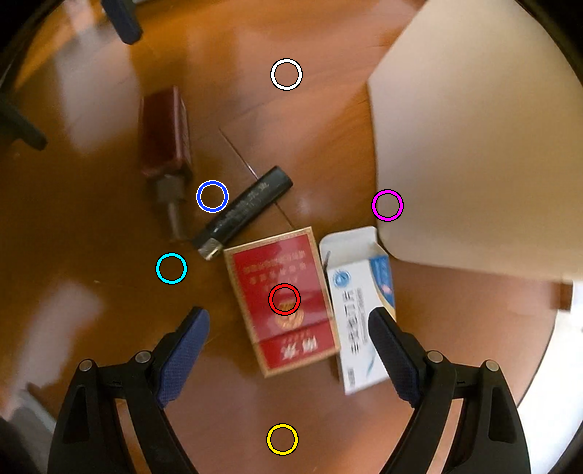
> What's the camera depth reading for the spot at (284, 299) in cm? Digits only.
15.6
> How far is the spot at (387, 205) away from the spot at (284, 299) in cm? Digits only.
11.1
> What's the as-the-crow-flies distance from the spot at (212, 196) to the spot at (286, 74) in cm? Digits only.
14.1
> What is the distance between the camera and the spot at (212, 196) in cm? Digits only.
15.6
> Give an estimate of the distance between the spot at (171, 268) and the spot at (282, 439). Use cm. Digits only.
19.2
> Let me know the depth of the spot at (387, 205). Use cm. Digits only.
16.9
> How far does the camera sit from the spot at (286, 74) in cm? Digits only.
16.9
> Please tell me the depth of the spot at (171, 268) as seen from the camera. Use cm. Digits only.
14.9
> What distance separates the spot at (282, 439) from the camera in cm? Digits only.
16.3
